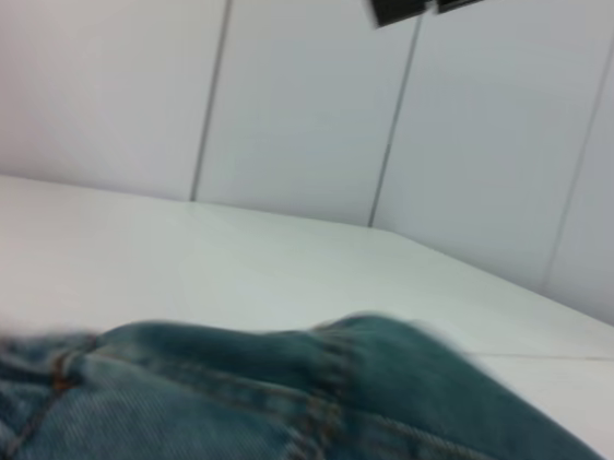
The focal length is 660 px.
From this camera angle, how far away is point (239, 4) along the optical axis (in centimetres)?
100.2

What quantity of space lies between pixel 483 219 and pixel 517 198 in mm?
68

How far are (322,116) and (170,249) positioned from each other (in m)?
0.520

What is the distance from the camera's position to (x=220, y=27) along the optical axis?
3.269 ft

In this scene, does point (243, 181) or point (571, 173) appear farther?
point (243, 181)

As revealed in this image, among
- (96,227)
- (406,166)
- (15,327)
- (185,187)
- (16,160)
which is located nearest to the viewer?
(15,327)

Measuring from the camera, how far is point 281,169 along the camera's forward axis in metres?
1.111

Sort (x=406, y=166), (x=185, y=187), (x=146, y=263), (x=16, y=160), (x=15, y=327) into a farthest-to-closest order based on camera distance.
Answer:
1. (x=406, y=166)
2. (x=185, y=187)
3. (x=16, y=160)
4. (x=146, y=263)
5. (x=15, y=327)

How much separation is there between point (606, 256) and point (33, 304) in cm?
71.0

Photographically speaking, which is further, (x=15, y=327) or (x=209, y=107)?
(x=209, y=107)

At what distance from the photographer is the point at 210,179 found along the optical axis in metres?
1.047

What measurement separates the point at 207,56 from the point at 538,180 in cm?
51.9

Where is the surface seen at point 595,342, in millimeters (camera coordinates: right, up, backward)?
(301, -118, -703)

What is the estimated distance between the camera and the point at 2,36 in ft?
2.828

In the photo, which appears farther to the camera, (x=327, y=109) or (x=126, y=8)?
(x=327, y=109)

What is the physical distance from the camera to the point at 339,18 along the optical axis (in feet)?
3.592

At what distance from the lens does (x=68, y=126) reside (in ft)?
3.042

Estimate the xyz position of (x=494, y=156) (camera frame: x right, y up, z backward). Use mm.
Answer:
(291, 114, -1045)

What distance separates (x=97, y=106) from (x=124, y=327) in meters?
0.604

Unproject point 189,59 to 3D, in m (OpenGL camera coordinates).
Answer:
(-0.173, 0.251, -0.984)

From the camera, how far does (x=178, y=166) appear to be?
1.017 metres

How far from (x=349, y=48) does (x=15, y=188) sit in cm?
57.9

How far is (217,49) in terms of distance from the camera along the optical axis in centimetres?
100.4
